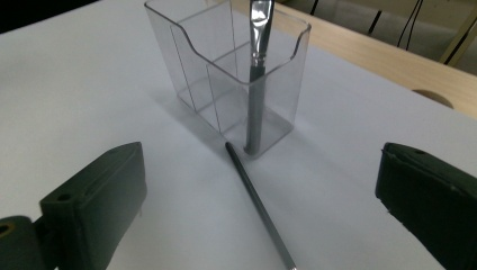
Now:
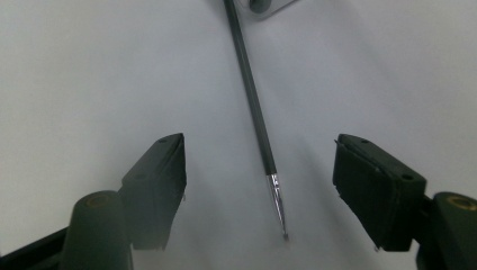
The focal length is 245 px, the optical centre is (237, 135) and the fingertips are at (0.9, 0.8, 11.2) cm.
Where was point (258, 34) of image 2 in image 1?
[255, 168]
